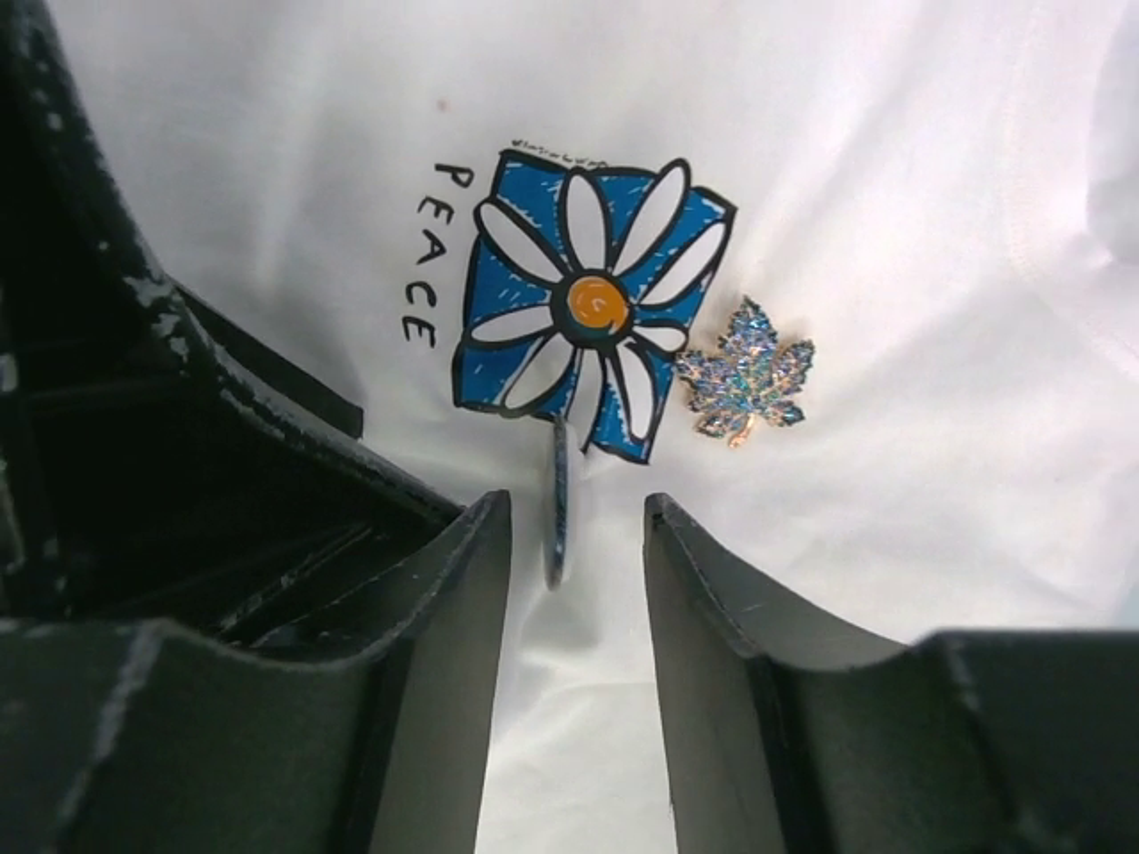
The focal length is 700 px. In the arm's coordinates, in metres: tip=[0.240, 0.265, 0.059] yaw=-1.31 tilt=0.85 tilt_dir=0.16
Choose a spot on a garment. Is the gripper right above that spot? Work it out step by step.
Garment: at (908, 173)
Going straight down, the gripper lands at: (557, 489)
Offset right in the picture ≈ 0.101 m
Offset up in the picture ≈ 0.089 m
Picture right, in the arm's axes = (cos(yaw), sin(yaw)) = (cos(-1.31), sin(-1.31)) = (0.258, -0.966)
Picture up, in the arm's axes = (-sin(yaw), cos(yaw)) = (0.966, 0.258)
Move = offset right × picture right + offset up × picture up = 0.101 × (0.258, -0.966) + 0.089 × (0.966, 0.258) = (0.112, -0.075) m
Goal = tip + move = (0.240, 0.265) + (0.112, -0.075) = (0.352, 0.190) m
Length of the move = √(0.112² + (-0.075)²) = 0.135 m
Lined up (within 0.02 m)? 0.135 ≥ 0.02, so no
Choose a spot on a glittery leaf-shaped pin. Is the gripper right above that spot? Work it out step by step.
Glittery leaf-shaped pin: at (744, 383)
Going straight down, the gripper lands at: (557, 489)
Offset right in the picture ≈ 0.053 m
Offset up in the picture ≈ 0.028 m
Picture right, in the arm's axes = (cos(yaw), sin(yaw)) = (cos(-1.31), sin(-1.31)) = (0.258, -0.966)
Picture up, in the arm's axes = (-sin(yaw), cos(yaw)) = (0.966, 0.258)
Move = offset right × picture right + offset up × picture up = 0.053 × (0.258, -0.966) + 0.028 × (0.966, 0.258) = (0.041, -0.044) m
Goal = tip + move = (0.240, 0.265) + (0.041, -0.044) = (0.281, 0.221) m
Length of the move = √(0.041² + (-0.044)²) = 0.060 m
Lined up (within 0.02 m)? 0.060 ≥ 0.02, so no
